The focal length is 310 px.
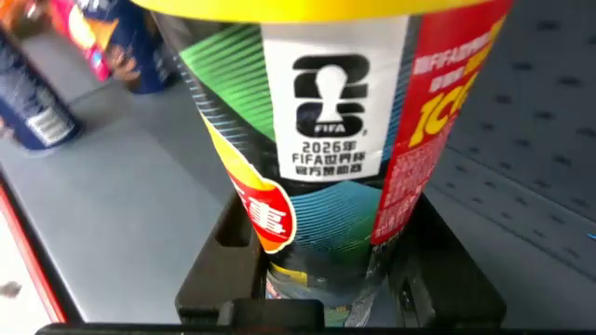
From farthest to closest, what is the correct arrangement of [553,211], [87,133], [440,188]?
[87,133], [440,188], [553,211]

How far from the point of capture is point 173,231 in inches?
10.98

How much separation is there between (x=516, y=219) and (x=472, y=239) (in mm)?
38

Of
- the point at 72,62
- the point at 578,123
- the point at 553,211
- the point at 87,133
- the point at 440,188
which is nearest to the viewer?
the point at 578,123

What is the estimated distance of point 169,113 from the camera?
386 mm

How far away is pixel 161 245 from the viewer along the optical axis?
270 millimetres

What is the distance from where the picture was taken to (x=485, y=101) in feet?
0.74

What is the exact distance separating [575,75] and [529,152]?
0.192ft

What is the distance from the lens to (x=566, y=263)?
9.73 inches

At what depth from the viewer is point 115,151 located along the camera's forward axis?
34.6 cm

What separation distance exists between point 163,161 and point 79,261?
0.12 m

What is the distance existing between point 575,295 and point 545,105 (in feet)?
0.49

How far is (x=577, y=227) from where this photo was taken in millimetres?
227

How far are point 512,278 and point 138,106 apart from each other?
1.453ft

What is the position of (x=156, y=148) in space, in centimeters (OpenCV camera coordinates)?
(-16.2, -2.3, 34.8)

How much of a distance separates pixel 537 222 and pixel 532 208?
1.4 centimetres

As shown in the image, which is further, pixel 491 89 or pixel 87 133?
pixel 87 133

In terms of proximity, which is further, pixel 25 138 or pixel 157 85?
pixel 157 85

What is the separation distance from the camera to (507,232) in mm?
268

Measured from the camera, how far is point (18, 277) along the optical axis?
0.851 feet

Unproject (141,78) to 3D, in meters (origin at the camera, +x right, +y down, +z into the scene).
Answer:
(-0.200, -0.114, 0.387)

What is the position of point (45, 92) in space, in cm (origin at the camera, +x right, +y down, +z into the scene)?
(-26.5, -8.0, 31.8)

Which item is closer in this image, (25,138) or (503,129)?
(503,129)
